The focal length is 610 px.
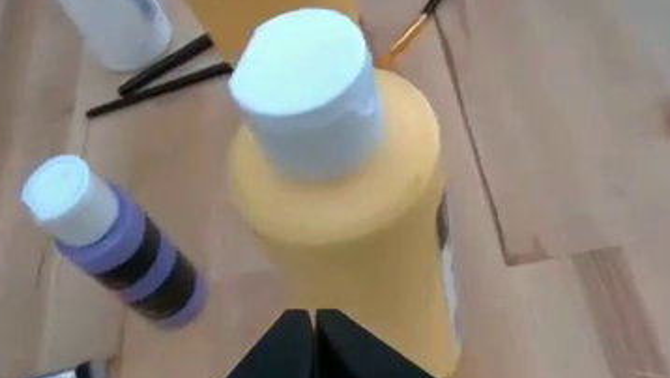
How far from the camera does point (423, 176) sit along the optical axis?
0.438 feet

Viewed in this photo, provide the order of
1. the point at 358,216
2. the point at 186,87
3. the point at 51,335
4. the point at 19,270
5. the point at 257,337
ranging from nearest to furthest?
the point at 358,216 < the point at 257,337 < the point at 51,335 < the point at 19,270 < the point at 186,87

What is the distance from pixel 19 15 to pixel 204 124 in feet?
0.699

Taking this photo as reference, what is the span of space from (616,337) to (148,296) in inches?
7.07

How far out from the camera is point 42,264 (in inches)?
12.15

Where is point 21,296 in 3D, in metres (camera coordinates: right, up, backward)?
(-0.165, -0.056, -0.301)

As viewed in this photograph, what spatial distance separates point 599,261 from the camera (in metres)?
0.251

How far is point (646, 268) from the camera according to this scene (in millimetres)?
246

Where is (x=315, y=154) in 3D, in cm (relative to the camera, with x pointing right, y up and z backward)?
(-0.4, 0.7, -12.4)

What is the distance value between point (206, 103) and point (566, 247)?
20.3 centimetres

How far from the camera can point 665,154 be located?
27.0 centimetres

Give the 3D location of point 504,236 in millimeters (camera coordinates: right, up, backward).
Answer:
(70, -21, -264)

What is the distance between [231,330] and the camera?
26.6 centimetres

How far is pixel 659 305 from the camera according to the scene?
237 millimetres

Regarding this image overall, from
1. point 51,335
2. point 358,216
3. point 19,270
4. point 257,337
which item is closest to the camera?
point 358,216

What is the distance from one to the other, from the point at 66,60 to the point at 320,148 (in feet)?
1.104

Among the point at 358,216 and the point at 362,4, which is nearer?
the point at 358,216

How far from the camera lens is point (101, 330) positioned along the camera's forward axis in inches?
11.00

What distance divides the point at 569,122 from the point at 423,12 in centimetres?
10.2

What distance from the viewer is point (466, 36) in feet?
1.081

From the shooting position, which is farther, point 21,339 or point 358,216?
point 21,339

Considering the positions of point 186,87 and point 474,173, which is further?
point 186,87

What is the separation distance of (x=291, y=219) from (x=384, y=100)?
0.033 meters
